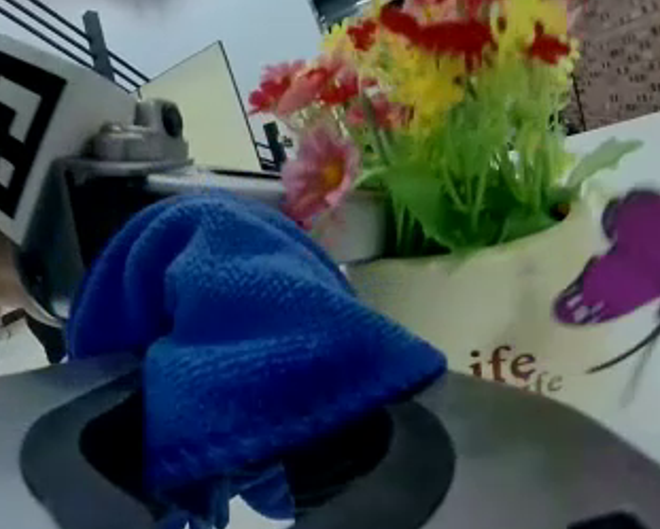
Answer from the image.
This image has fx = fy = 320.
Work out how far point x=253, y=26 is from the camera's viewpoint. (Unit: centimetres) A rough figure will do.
441
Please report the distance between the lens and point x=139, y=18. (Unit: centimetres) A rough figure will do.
415
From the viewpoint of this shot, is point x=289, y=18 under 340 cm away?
no
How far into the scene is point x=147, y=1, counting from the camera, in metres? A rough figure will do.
4.30
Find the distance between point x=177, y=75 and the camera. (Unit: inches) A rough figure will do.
78
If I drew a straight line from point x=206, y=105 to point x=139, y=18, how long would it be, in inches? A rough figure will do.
189
